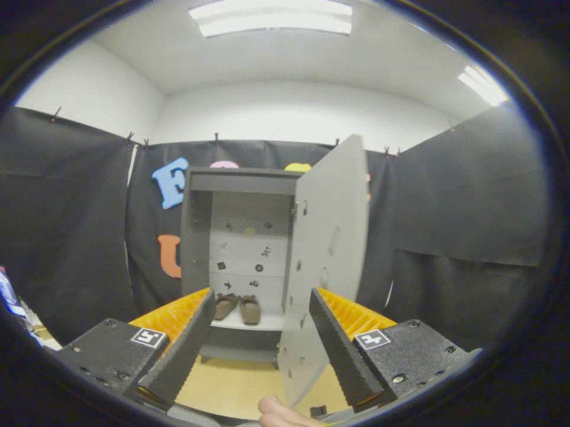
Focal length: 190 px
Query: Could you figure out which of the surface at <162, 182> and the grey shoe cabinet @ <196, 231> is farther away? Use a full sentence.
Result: Of the surface at <162, 182> and the grey shoe cabinet @ <196, 231>, the one sitting further away is the surface at <162, 182>.
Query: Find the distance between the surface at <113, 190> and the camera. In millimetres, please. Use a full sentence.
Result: The surface at <113, 190> is at a depth of 831 mm.
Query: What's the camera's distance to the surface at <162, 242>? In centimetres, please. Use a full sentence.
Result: In this image, the depth of the surface at <162, 242> is roughly 98.9 cm.
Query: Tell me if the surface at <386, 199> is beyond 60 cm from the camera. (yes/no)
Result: Yes.
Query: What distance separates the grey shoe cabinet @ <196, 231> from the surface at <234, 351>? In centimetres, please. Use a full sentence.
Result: distance from the grey shoe cabinet @ <196, 231> to the surface at <234, 351> is roughly 62.1 cm
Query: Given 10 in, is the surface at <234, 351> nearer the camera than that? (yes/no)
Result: No.
